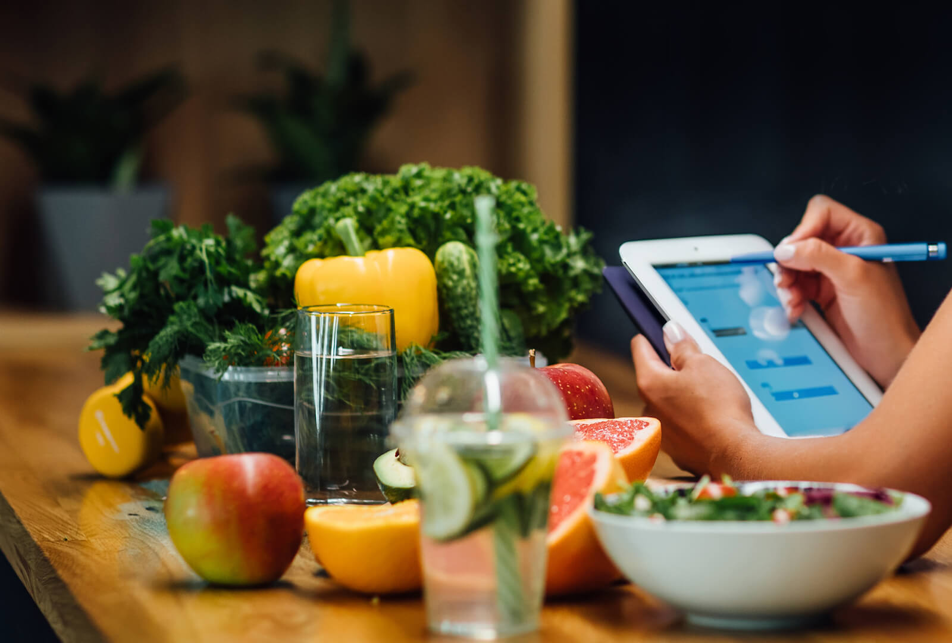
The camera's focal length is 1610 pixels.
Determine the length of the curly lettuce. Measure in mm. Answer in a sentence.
Physically, the curly lettuce is about 248 millimeters in length.
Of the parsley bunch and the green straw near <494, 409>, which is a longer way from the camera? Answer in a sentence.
Depth comparison of the parsley bunch and the green straw near <494, 409>: the farther is the parsley bunch.
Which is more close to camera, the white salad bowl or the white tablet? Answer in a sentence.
In the depth comparison of the white salad bowl and the white tablet, the closer one is the white salad bowl.
